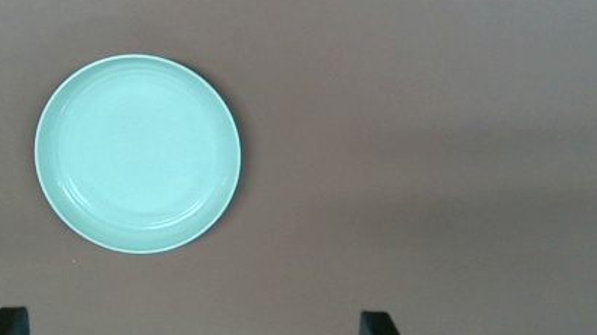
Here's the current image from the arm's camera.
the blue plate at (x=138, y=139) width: 7.8 in
